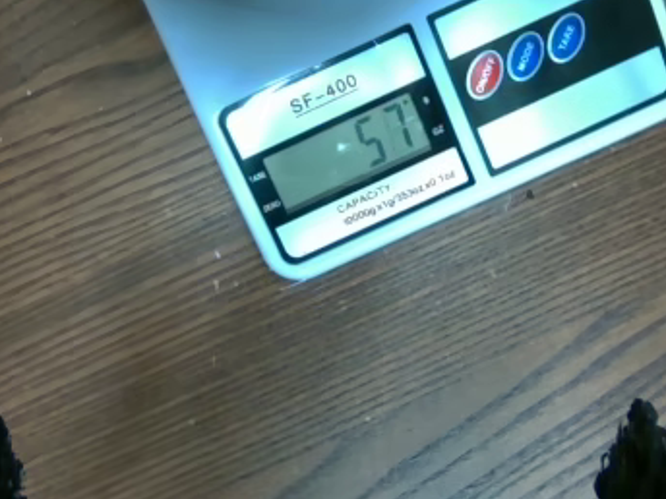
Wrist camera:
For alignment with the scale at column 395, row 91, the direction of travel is right.
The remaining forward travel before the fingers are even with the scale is 13 cm.
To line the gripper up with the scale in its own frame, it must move 2 cm up.
